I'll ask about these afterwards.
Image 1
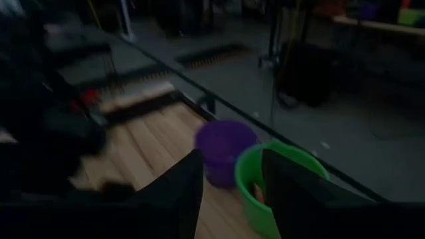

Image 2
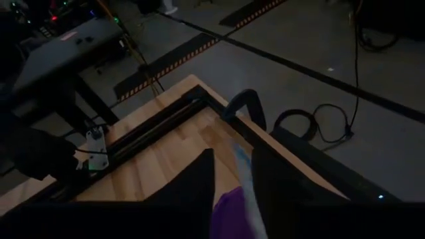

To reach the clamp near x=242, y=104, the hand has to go right.
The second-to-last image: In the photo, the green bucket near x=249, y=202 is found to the right of the gripper.
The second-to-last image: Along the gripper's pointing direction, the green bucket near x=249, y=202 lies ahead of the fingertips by 19 cm.
